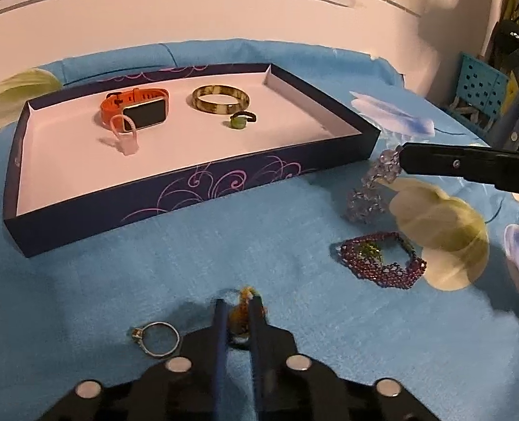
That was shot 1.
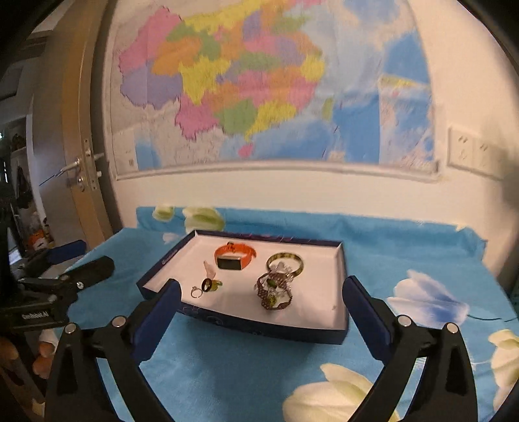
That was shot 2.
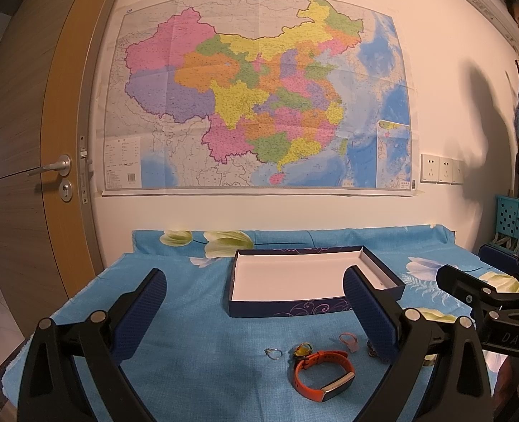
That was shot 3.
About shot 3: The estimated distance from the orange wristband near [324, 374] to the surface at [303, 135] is 48.7 centimeters.
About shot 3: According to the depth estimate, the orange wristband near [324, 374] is 19.2 centimeters from the camera.
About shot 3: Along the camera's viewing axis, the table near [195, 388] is 16.9 centimeters out.
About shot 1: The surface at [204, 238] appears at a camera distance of 16.7 centimeters.
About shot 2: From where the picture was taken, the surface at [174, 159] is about 45.9 centimeters away.
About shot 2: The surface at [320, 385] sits 14.4 centimeters from the camera.
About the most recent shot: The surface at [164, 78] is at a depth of 46.7 centimeters.
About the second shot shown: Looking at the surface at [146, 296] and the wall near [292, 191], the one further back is the wall near [292, 191].
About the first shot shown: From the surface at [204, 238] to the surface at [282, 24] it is 41.2 centimeters.
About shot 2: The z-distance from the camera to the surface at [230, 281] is 30.2 centimeters.
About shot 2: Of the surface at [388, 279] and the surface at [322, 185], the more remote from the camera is the surface at [322, 185].
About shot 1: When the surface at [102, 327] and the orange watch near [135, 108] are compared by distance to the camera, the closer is the surface at [102, 327].
